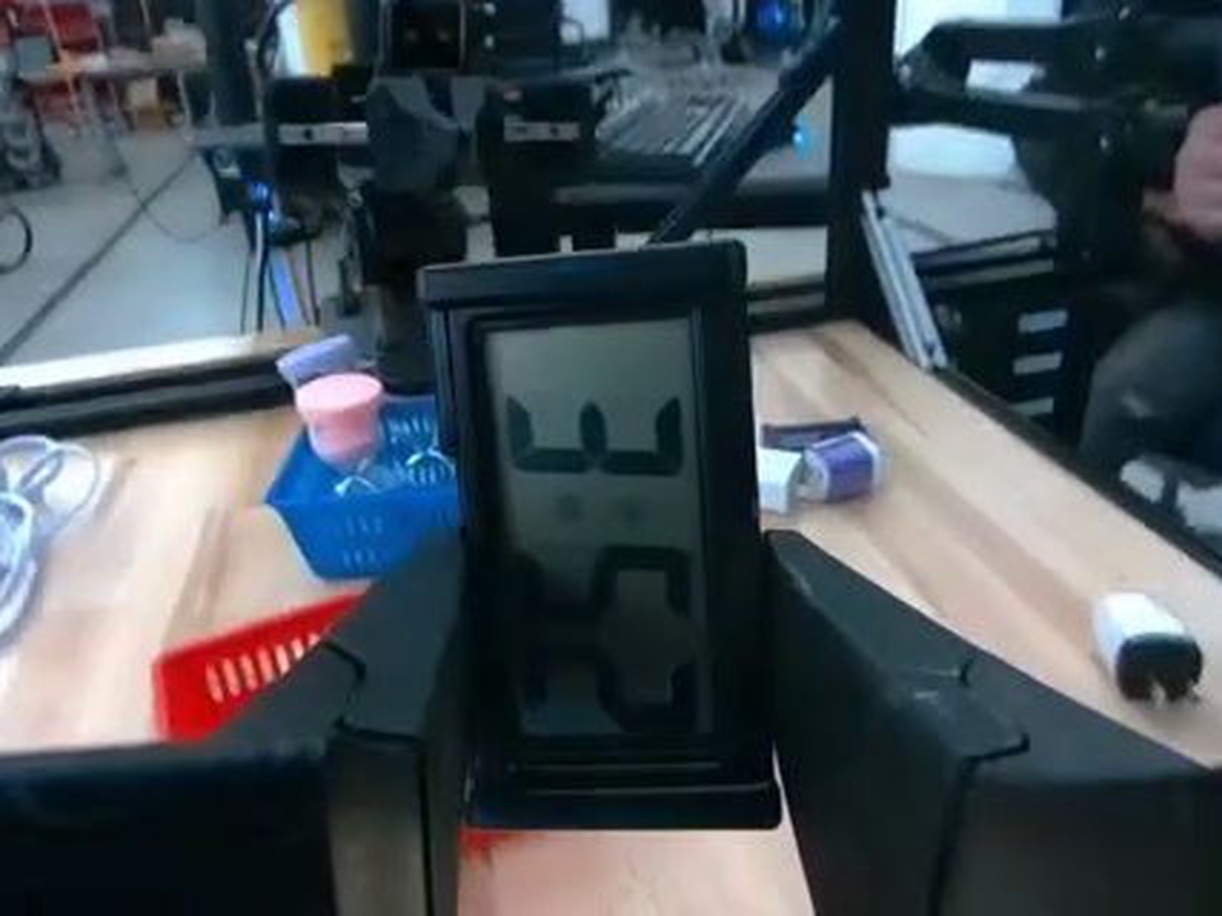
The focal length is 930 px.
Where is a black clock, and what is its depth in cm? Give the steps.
Pixel: (596, 565)
Edge pixels: (583, 255), (620, 827)
Apparent size = √((620 − 583)² + (827 − 255)²) = 573 px
Real size ≈ 6.0 cm
Distance = focal length × real size / apparent size = 930 × 6.0 / 573 = 9.7 cm
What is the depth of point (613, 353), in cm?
9.5
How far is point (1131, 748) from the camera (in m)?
0.062
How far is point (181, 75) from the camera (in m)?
4.628
